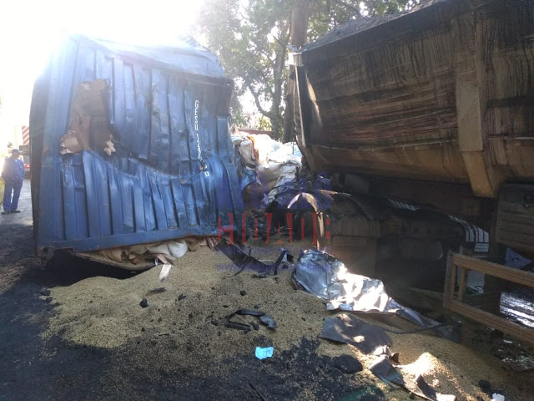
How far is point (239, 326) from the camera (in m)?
2.752
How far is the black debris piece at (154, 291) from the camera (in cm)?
349.1
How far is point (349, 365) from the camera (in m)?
2.328
